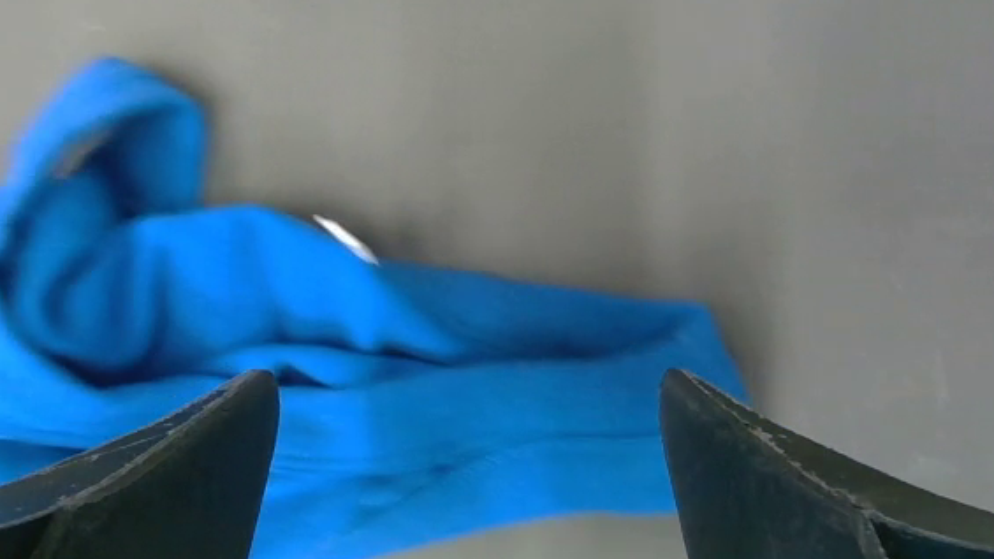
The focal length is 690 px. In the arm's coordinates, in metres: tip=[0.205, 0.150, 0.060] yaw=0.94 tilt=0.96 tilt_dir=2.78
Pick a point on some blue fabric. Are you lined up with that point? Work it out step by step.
Blue fabric: at (460, 403)
Spot straight below the gripper: (511, 373)
Error right in the picture ≈ -0.013 m
Error up in the picture ≈ -0.008 m
Picture right, in the arm's axes = (cos(yaw), sin(yaw)) = (cos(0.94), sin(0.94)) = (0.590, 0.808)
Picture up, in the arm's axes = (-sin(yaw), cos(yaw)) = (-0.808, 0.590)
Move = error right · picture right + error up · picture up = -0.013 · (0.590, 0.808) + (-0.008) · (-0.808, 0.590) = (-0.001, -0.015) m
Goal = tip + move = (0.205, 0.150) + (-0.001, -0.015) = (0.204, 0.135) m
Length of the move = √((-0.001)² + (-0.015)²) = 0.015 m
Lined up (within 0.02 m)? 0.015 < 0.02, so yes
